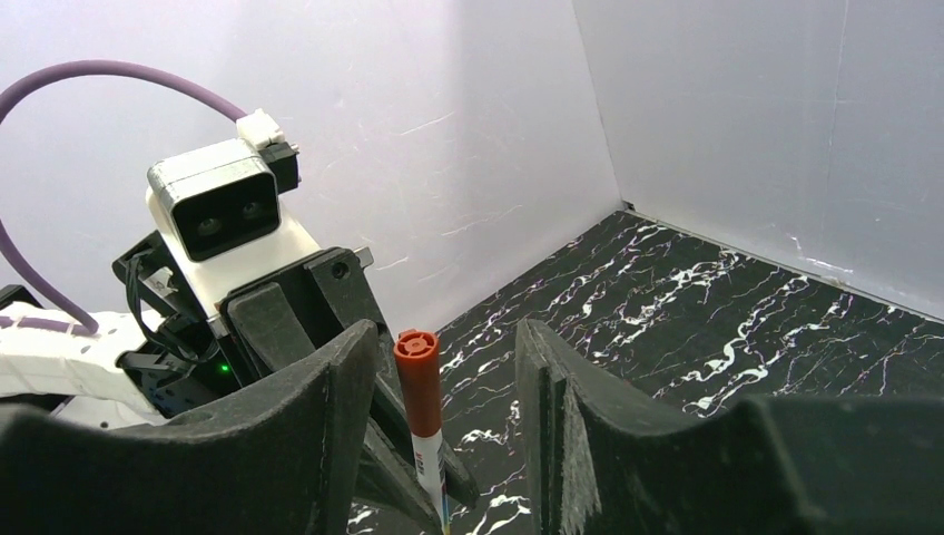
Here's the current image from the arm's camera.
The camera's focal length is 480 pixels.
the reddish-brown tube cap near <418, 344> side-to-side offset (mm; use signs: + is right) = -7
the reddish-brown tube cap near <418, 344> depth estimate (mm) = 132
